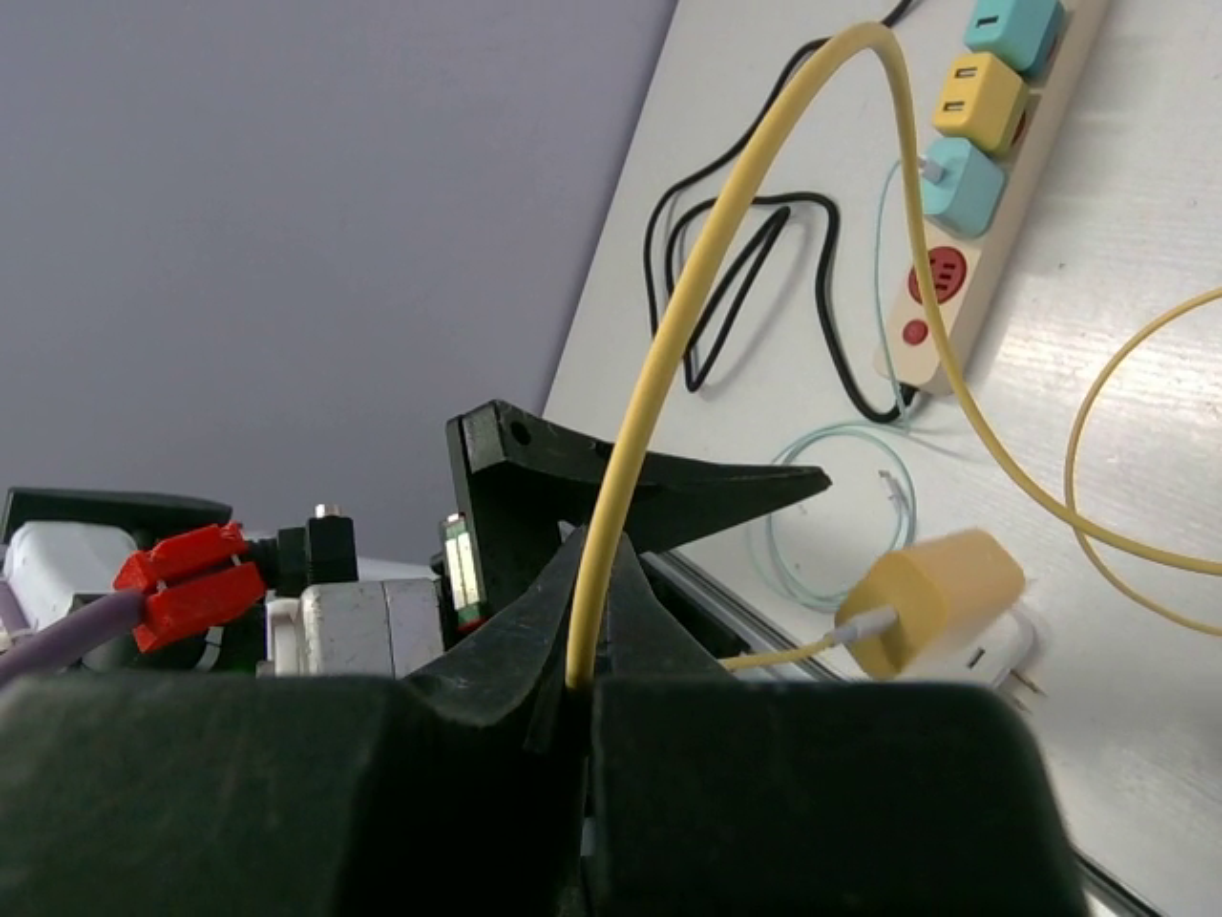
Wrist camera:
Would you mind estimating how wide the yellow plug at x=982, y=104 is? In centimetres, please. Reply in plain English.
The yellow plug at x=982, y=104 has a width of 4.7 centimetres.
